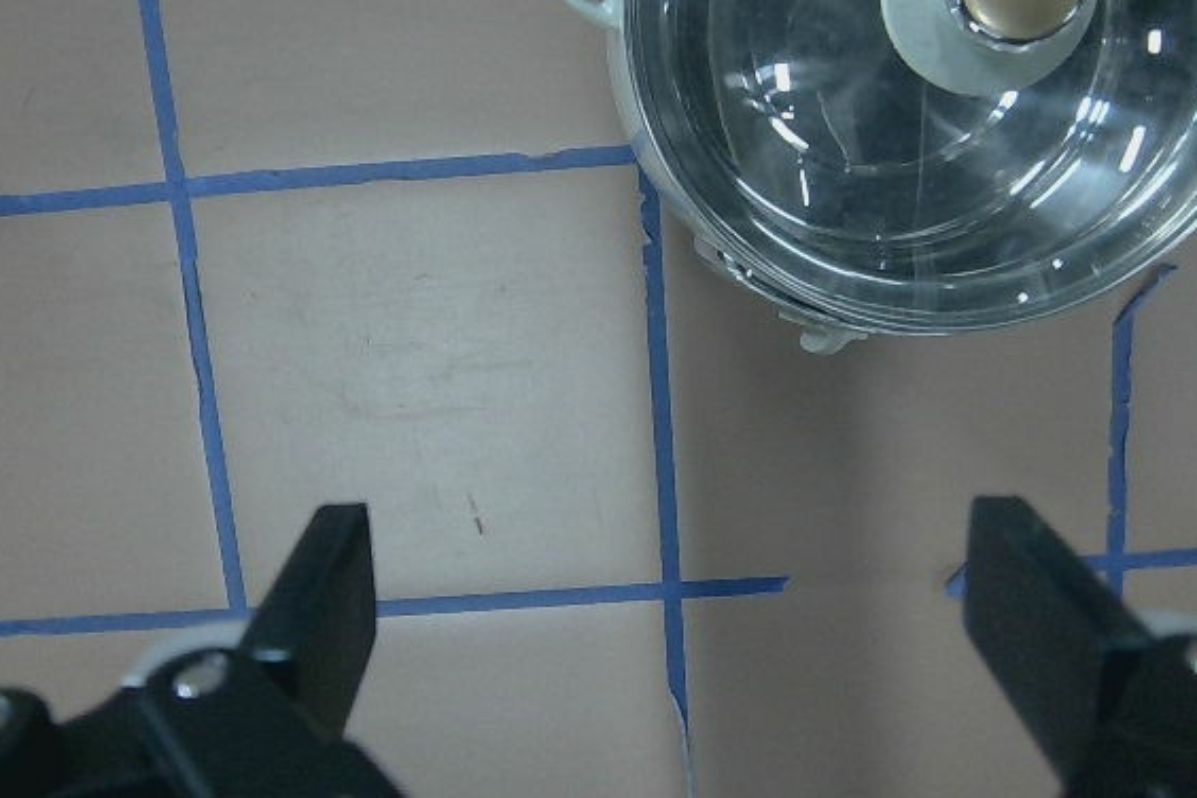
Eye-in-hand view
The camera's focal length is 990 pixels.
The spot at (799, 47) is 10 cm above the work surface.
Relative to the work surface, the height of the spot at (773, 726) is 0 cm.
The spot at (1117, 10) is 11 cm above the work surface.
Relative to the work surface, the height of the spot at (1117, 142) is 12 cm.
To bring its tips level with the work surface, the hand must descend 35 cm.
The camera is 50 cm above the work surface.
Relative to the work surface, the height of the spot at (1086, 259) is 13 cm.
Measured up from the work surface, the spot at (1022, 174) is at 11 cm.
